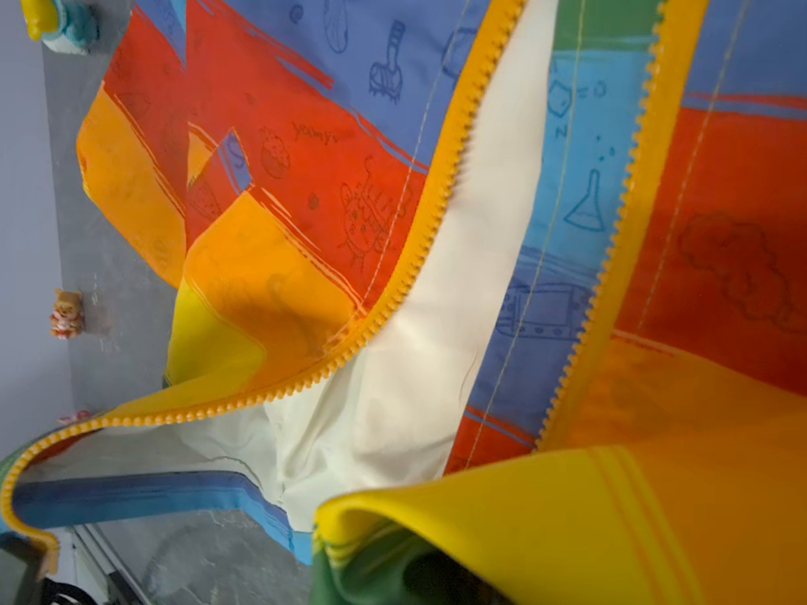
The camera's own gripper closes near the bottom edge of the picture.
Q: Report the distance the zipper at (423, 228) lies ahead of the fingertips along the gripper's heading.
A) 13 centimeters
B) 4 centimeters
C) 23 centimeters
D) 7 centimeters
A: D
Q: What two moves in the plane normal to the approach direction would put the TCP in line with the zipper at (423, 228)?
A) 0 centimeters to the left, 6 centimeters down
B) 0 centimeters to the left, 6 centimeters up
A: B
